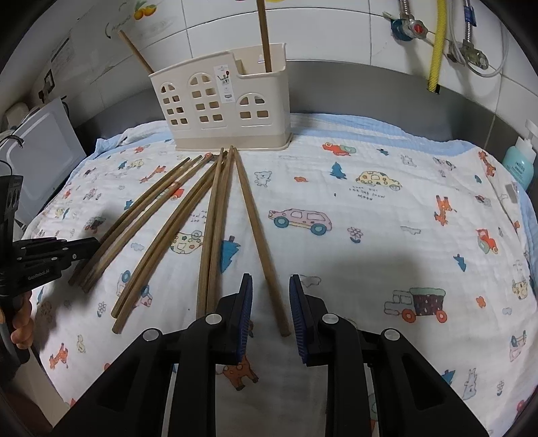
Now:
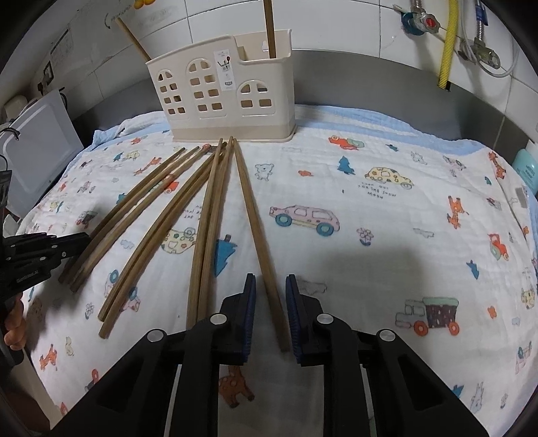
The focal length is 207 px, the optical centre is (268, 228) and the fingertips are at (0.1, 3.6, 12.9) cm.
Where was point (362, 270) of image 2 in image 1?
[352, 264]
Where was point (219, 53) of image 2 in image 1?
[218, 68]
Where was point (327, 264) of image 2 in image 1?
[320, 260]
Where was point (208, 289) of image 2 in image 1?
[216, 285]
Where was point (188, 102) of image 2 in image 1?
[190, 113]
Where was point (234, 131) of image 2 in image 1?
[234, 141]
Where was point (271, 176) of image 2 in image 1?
[269, 183]
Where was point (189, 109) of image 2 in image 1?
[191, 120]
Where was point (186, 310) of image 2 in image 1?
[196, 304]
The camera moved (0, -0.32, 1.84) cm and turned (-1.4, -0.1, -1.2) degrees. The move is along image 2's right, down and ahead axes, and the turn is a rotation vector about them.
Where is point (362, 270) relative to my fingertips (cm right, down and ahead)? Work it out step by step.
Match in image 1: (352, 264)
Lens distortion: too large to triangulate
Depth by eye ≈ 12.8 cm
Right of the camera ≈ 6.3 cm
Down from the camera ≈ 2.8 cm
Offset = (right, down, depth) - fingertips = (6.3, 2.8, 12.8) - (0.1, 3.6, 12.9) = (6.2, -0.8, -0.1) cm
If I closed now, would that point be between the fingertips? no
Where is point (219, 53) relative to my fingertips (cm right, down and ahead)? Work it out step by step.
Match in image 1: (218, 68)
Lens distortion: too large to triangulate
Depth by eye ≈ 15.9 cm
Right of the camera ≈ -5.4 cm
Down from the camera ≈ -18.9 cm
Offset = (right, down, depth) - fingertips = (-5.4, -18.9, 15.9) - (0.1, 3.6, 12.9) = (-5.5, -22.5, 3.0) cm
If I closed now, would that point be between the fingertips? no
